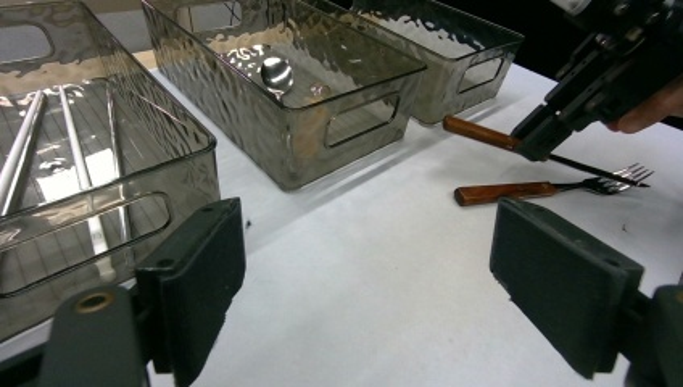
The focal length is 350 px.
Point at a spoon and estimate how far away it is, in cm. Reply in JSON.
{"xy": [276, 68], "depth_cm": 38.0}
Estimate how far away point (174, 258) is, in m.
0.07
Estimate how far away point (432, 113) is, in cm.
36.9
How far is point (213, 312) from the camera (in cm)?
7.9
